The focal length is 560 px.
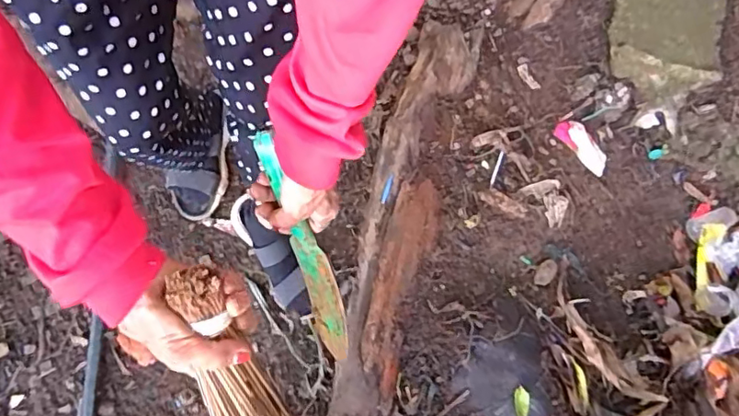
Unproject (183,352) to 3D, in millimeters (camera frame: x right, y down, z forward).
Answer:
(-128, 99, 388)

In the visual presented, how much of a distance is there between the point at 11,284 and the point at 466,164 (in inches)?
32.48

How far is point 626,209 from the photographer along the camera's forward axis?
1.099 m

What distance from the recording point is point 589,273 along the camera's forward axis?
1031 mm

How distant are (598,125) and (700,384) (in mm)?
484

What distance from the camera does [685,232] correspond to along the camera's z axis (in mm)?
1108

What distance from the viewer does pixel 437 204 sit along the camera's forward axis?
971mm

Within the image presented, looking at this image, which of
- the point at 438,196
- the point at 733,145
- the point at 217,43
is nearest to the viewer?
the point at 217,43

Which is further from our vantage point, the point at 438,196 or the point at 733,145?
the point at 733,145

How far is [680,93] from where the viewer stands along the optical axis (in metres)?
1.025

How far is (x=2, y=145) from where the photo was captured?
1.054 ft

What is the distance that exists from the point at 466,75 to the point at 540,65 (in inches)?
5.99

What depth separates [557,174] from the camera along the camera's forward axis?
3.360 ft

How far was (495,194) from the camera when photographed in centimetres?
99.6

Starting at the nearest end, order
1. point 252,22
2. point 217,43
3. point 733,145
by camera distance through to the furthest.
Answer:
1. point 252,22
2. point 217,43
3. point 733,145

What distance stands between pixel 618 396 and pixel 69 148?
915 mm

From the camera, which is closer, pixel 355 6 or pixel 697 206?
pixel 355 6

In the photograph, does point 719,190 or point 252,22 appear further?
point 719,190

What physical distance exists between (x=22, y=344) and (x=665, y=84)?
1214 millimetres

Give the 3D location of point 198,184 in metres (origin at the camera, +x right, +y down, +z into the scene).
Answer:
(-0.299, -0.041, 0.987)

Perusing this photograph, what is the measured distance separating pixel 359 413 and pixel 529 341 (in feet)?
0.989

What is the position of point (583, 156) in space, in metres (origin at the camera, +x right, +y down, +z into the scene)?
(0.397, -0.095, 1.046)

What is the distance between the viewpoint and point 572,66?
1.078 m
